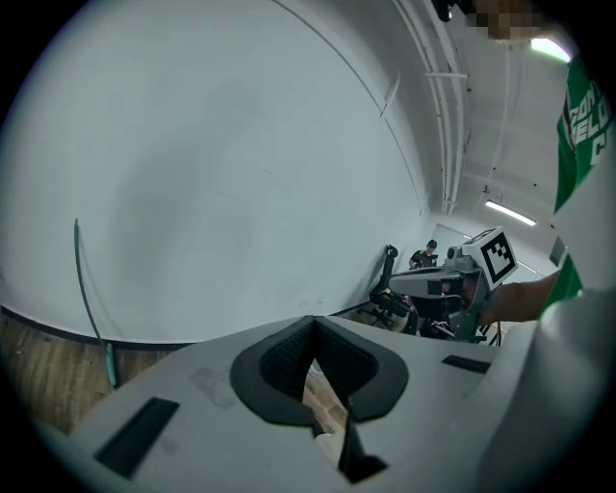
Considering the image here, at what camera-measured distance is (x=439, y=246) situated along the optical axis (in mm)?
2953

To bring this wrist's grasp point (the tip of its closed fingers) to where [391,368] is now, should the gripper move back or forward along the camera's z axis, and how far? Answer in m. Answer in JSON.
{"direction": "back", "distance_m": 0.066}

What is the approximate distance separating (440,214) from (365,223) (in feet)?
10.83

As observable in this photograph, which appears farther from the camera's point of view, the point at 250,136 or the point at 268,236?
the point at 268,236

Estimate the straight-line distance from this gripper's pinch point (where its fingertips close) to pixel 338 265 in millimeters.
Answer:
1223

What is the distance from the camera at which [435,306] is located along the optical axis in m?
0.19

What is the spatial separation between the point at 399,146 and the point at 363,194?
0.78 meters

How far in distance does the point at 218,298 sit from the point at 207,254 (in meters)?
0.27

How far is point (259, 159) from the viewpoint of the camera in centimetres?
57.9

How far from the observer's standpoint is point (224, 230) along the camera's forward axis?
0.61 meters

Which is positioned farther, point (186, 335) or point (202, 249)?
point (186, 335)

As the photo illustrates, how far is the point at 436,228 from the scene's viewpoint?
3.04m

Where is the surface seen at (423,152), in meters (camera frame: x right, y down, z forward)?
(1.630, -1.359, 1.605)

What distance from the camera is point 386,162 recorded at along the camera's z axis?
1.17m

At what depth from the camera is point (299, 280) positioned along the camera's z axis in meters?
1.06

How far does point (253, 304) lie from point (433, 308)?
0.94 metres

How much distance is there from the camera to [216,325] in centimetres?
74.8

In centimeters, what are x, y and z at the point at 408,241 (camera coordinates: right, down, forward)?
(188.8, -8.4, 253.1)

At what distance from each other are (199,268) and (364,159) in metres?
1.27

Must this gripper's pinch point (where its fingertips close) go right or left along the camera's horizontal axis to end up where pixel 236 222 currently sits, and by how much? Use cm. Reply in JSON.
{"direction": "left", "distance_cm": 35.8}

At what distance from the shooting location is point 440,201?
9.457ft

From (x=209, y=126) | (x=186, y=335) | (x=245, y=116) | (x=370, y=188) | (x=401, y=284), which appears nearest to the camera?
(x=401, y=284)

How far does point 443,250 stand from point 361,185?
343.2cm

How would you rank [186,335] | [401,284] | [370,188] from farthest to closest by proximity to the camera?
[370,188]
[186,335]
[401,284]

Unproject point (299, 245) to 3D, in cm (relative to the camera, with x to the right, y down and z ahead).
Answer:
(-7.3, -0.3, 93.0)

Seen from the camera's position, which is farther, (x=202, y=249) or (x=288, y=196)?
(x=288, y=196)

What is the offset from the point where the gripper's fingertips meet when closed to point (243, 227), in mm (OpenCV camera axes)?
(-336, -139, 552)
